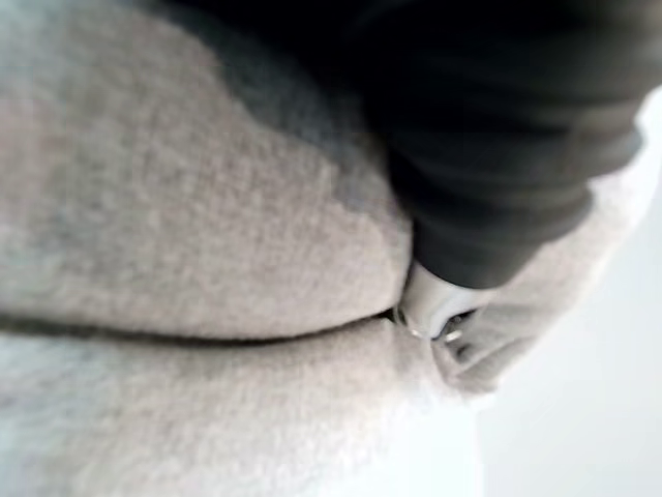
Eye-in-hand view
how far away is point (275, 163) from the camera in this shot
Write numbers in words.
Answer: Six centimetres.
is point (564, 272) more distant from the lens than point (437, 148)
Return a boolean.
Answer: True
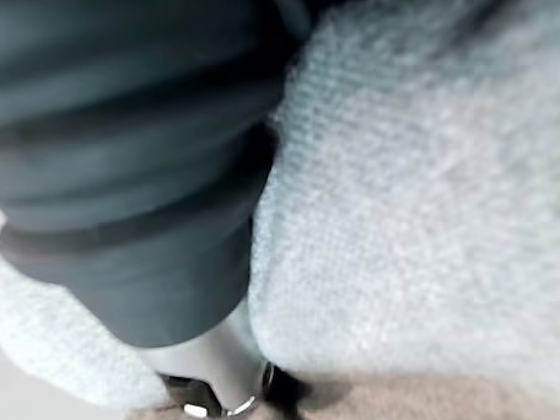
how far away is point (80, 254) from the camera in this shot
Write numbers in words.
Answer: Six centimetres.
is point (200, 44) more distant from the lens than point (466, 162)
Return a boolean.
Answer: False
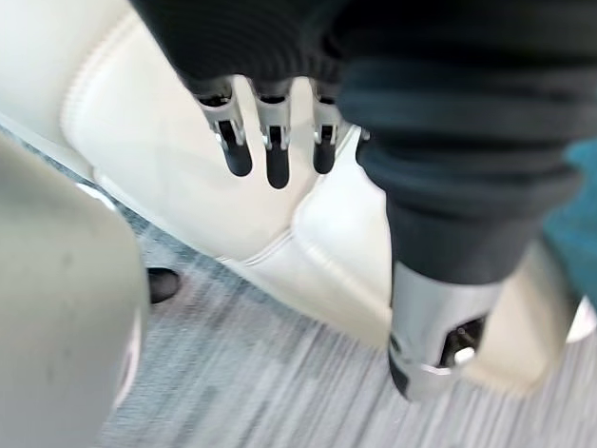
how far away is point (474, 68) from the camera in this shot
Write numbers in words.
Answer: Five centimetres.
is point (502, 264) more distant from the lens than point (380, 386)
Return a boolean.
Answer: False
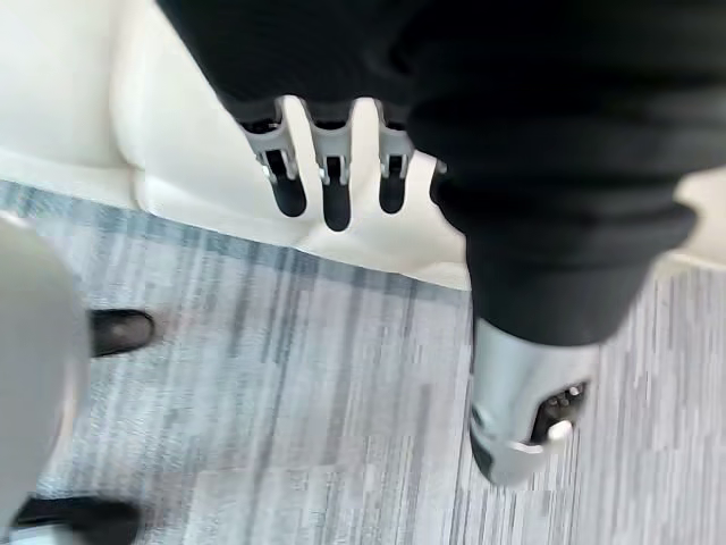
how far away is point (365, 449) from the camera in this shot
Write numbers in words.
Answer: Sixty-nine centimetres.
is point (348, 283) more distant from the lens than point (205, 271)
Return a boolean.
Answer: True
